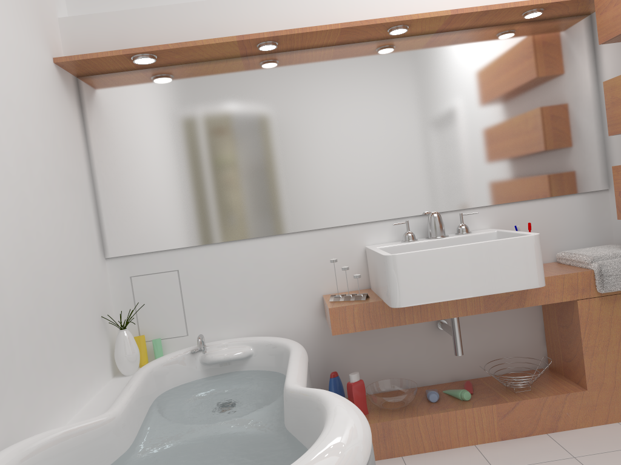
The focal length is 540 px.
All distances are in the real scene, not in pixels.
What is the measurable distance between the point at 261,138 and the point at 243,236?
1.61ft

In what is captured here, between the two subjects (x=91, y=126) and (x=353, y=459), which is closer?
(x=353, y=459)

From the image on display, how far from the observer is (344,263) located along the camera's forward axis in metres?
2.71

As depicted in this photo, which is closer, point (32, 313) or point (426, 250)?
point (32, 313)

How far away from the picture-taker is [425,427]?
2.40 m

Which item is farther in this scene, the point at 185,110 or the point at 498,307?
the point at 185,110

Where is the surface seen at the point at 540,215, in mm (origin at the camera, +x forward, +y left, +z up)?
(2744, -1174, 88)

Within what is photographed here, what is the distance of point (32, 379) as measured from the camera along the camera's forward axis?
178 centimetres

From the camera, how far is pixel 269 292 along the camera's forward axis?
269cm

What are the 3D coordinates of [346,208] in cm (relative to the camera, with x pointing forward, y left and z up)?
(268, -18, 12)

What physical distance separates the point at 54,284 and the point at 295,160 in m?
1.22

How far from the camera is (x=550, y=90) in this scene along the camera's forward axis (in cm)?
271

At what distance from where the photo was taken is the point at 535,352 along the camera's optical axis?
2.78 metres

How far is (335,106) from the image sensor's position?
2.66 m

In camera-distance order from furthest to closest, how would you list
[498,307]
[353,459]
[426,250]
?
[498,307], [426,250], [353,459]

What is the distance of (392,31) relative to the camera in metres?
2.50

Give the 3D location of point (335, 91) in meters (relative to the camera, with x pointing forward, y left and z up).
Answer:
(2.66, -0.12, 0.70)

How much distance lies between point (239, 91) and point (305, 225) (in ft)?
2.41

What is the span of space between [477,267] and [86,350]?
166 centimetres

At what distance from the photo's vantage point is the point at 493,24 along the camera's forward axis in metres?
2.65

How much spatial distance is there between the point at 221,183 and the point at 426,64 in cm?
118

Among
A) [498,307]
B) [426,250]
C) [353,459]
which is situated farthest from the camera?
[498,307]

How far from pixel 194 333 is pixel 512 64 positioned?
6.84ft
